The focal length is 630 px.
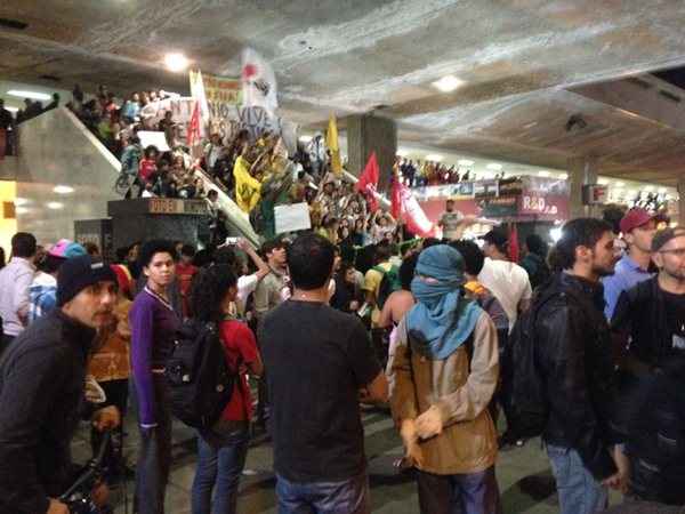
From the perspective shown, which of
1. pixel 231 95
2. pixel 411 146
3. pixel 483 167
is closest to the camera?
pixel 231 95

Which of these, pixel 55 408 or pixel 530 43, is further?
pixel 530 43

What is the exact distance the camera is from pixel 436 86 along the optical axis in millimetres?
15039

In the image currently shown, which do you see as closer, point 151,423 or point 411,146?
point 151,423

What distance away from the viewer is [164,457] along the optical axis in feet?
12.6

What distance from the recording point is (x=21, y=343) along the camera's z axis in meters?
2.15

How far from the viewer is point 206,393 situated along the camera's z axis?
3.36 m

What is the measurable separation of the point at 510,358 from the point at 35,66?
1346 centimetres

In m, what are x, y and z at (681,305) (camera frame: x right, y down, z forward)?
(1.79, 0.26, 3.32)

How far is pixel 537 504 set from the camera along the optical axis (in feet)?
15.1

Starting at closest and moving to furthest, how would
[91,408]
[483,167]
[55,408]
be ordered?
1. [55,408]
2. [91,408]
3. [483,167]

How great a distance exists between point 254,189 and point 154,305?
7.58 metres

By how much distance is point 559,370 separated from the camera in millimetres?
2781

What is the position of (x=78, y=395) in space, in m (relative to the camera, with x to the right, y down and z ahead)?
(-0.95, 0.50, 2.25)

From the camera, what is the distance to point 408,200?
14312mm

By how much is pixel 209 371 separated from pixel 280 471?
872 millimetres

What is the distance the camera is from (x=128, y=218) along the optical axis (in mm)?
9516

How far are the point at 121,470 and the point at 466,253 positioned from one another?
2698 millimetres

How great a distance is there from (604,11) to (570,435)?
33.6ft

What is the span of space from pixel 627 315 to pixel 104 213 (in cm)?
1013

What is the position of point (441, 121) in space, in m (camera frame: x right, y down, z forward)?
(2.87, -3.93, 18.17)

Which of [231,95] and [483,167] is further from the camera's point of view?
[483,167]

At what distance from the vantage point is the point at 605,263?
3117mm
